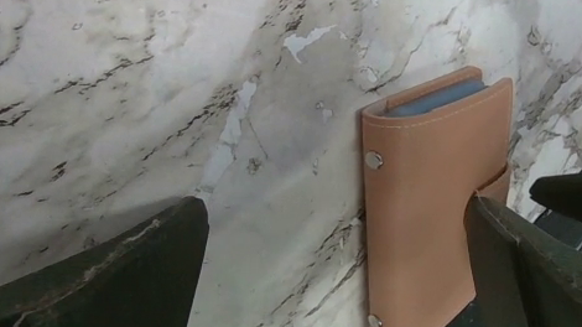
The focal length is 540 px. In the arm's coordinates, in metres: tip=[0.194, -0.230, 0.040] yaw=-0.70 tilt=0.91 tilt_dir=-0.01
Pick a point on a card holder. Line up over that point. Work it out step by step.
Card holder: at (434, 152)
Where the gripper would land: (272, 178)
Gap right in the image ≈ 0.056 m
Gap up in the image ≈ -0.001 m
Image right, in the arm's axes = (cos(yaw), sin(yaw)) = (cos(-0.70), sin(-0.70)) = (0.765, -0.644)
Image up, in the arm's axes = (-sin(yaw), cos(yaw)) = (0.644, 0.765)
Move = gap right · image right + gap up · image up = 0.056 · (0.765, -0.644) + (-0.001) · (0.644, 0.765) = (0.042, -0.037) m
New position = tip + move = (0.194, -0.230) + (0.042, -0.037) = (0.236, -0.267) m
Length of the move = √(0.042² + (-0.037)²) = 0.056 m
Lined up already (within 0.02 m)? 0.056 ≥ 0.02, so no
